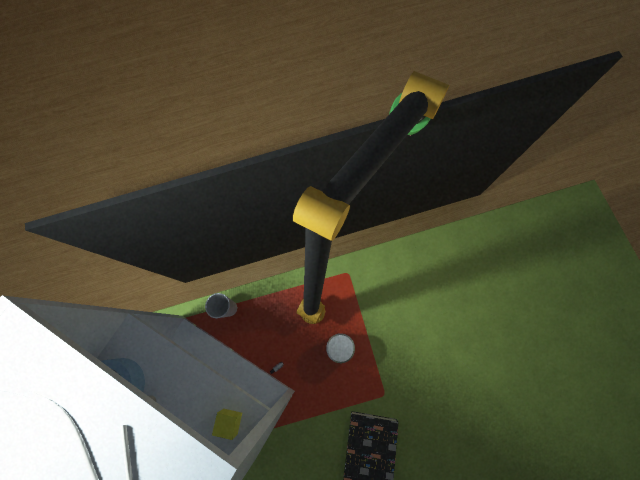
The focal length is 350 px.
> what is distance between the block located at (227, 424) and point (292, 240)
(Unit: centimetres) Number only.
103.1
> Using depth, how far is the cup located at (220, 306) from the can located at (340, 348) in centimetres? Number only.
38.3
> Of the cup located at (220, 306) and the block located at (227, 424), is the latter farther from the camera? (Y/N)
N.
